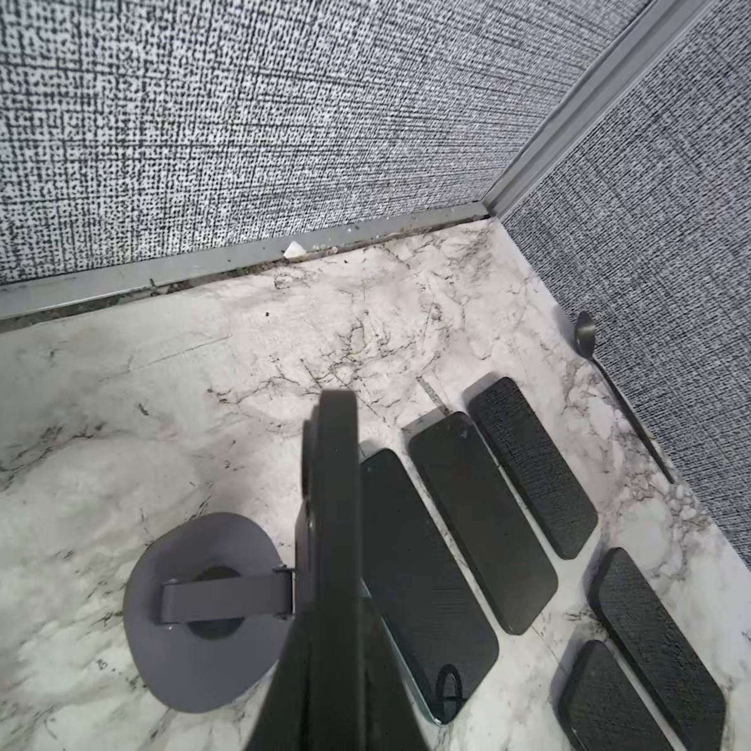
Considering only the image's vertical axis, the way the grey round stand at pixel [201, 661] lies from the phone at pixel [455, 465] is down.
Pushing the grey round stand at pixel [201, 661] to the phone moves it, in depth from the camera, farther
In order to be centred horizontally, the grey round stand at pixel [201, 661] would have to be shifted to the right.
